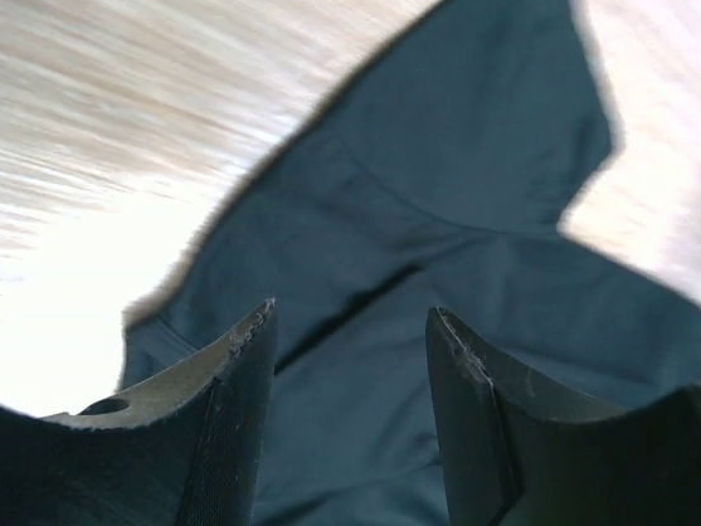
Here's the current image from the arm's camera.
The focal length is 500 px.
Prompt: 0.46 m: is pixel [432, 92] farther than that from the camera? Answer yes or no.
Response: no

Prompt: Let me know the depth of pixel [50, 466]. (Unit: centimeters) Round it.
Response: 5 cm from the camera.

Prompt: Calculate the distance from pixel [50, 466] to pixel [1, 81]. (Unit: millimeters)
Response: That's roughly 166 mm.

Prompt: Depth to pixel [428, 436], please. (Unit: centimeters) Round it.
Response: About 33 cm from the camera.

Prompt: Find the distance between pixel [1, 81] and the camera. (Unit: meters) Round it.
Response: I'd estimate 0.16 m.

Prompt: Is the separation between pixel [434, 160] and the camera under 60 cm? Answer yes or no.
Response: yes

